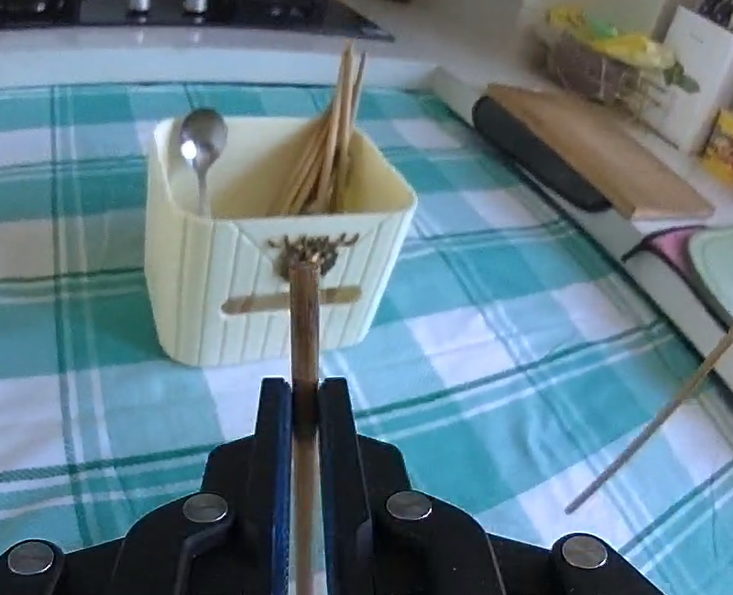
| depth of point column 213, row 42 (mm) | 686 |
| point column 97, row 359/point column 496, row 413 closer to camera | point column 97, row 359 |
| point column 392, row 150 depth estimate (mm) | 694 |
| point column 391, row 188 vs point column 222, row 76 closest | point column 391, row 188 |
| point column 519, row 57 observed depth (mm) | 1015 |
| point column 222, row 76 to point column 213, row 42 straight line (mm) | 50 |
